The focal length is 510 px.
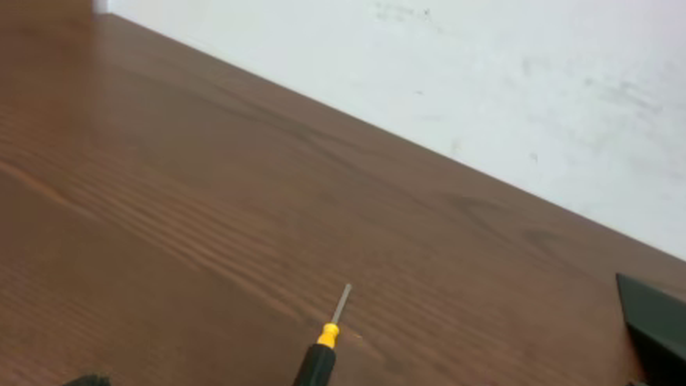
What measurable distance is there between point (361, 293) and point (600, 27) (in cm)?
35.8

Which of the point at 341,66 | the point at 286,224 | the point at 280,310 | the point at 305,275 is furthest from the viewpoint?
the point at 341,66

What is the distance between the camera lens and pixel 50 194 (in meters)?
0.378

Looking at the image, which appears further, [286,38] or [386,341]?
[286,38]

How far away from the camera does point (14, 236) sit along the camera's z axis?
0.335 metres

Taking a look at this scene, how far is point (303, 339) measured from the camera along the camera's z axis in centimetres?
32.1

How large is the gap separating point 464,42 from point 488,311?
0.300 metres

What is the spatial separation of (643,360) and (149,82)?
555 millimetres

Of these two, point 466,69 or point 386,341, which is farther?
point 466,69

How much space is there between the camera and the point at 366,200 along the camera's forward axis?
48.4 centimetres

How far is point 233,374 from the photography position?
0.286 metres

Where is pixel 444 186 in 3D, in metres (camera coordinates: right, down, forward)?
(0.111, -0.006, 0.551)

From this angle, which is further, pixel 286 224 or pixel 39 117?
pixel 39 117

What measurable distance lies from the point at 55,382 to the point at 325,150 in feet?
1.146

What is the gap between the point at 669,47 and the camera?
48.1 cm

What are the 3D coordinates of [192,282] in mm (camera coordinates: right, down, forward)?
(-100, 60, 340)

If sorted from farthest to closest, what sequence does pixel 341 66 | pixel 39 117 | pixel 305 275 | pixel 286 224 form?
pixel 341 66 → pixel 39 117 → pixel 286 224 → pixel 305 275

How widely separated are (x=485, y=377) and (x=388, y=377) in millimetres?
71

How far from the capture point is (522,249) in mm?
485

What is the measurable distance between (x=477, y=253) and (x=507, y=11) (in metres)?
0.253

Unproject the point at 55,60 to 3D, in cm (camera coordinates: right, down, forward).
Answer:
(-30.6, -14.1, 56.4)

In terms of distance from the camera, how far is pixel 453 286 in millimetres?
407

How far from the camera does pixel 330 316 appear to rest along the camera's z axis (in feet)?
1.132
